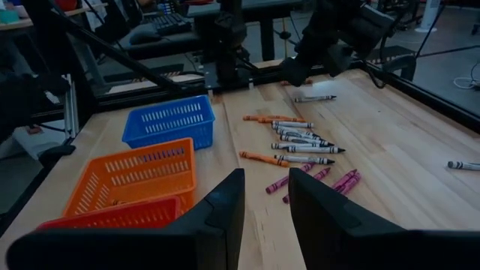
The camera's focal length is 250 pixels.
In order to align with the orange basket seen at (142, 173), should the arm translate left or right? -> left
Relative to the hand, does the magenta crayon seen at (322, 173) fall on the left or right? -> right
Can you confirm the grey-white crayon seen at (459, 165) lies to the right of the end effector? Reply YES or NO. -> YES
I need the approach-axis distance from the fingertips to the orange basket seen at (142, 173). In centimeters, please. Number only. -> 23.5
How far is it, along the gripper's heading, from the fingertips to the grey-white crayon seen at (459, 165) (centimeters)? Number only. -> 20.2
How far ahead along the tool axis is the magenta crayon seen at (322, 173) from the TCP (centimeters)? Number only. -> 21.4
